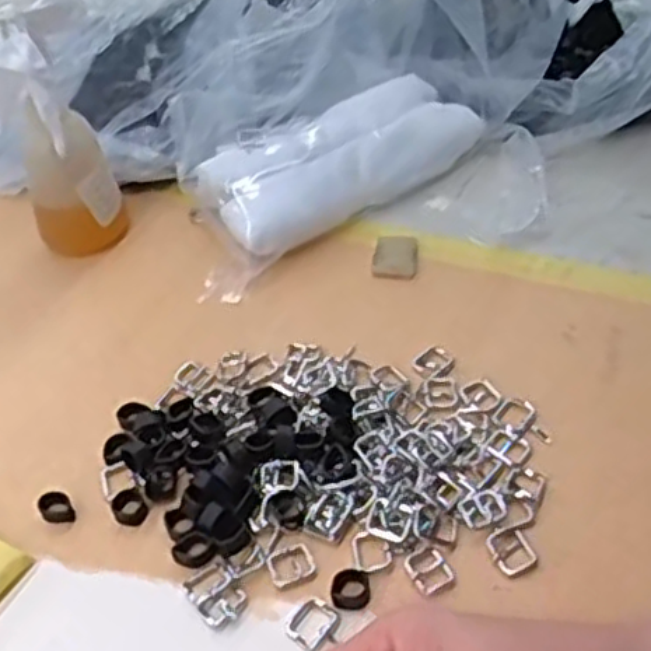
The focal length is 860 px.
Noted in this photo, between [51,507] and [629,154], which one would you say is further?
[629,154]

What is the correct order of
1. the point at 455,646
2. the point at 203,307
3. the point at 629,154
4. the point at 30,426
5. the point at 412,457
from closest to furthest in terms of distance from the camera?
the point at 455,646, the point at 412,457, the point at 30,426, the point at 203,307, the point at 629,154

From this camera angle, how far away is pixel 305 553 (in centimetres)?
44.5

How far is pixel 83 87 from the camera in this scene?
0.745m

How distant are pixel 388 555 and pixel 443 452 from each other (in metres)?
0.065

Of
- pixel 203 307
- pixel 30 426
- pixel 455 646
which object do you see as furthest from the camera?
pixel 203 307

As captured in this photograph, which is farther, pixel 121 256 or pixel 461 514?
pixel 121 256

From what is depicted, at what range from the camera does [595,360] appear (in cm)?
52.4

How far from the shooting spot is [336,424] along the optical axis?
19.25 inches

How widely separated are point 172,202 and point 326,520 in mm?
302

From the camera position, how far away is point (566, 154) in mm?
655

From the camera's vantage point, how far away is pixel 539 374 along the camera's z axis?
514mm

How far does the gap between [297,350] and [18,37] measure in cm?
26.5

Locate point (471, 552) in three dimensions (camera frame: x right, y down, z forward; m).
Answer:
(0.071, 0.110, 0.440)

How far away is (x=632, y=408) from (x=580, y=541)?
9.5 centimetres

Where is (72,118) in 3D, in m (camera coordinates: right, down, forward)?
(-0.179, -0.146, 0.590)

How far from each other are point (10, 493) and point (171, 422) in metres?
0.096

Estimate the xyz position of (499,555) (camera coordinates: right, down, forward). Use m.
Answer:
(0.084, 0.111, 0.438)

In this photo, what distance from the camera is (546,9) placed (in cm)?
66.3

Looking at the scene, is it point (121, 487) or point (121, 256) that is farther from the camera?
point (121, 256)

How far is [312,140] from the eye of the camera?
2.073ft

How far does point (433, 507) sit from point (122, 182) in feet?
1.152

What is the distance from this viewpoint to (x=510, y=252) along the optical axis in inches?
23.06
